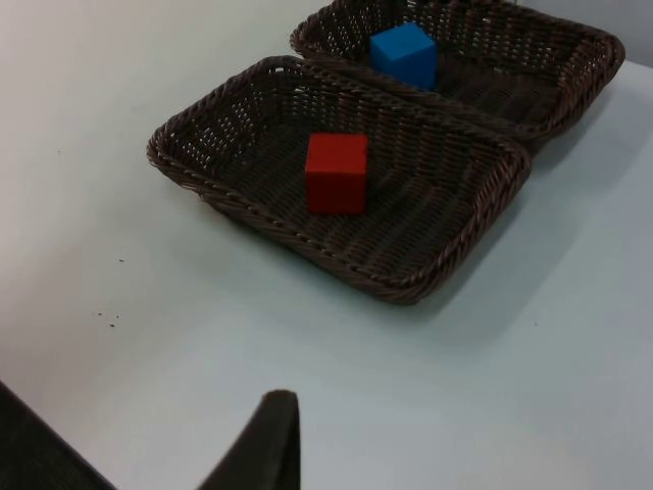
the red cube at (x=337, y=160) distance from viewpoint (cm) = 51.2
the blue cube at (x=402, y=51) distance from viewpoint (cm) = 60.6
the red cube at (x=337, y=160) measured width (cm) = 4.8
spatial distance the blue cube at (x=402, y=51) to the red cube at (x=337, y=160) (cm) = 16.7
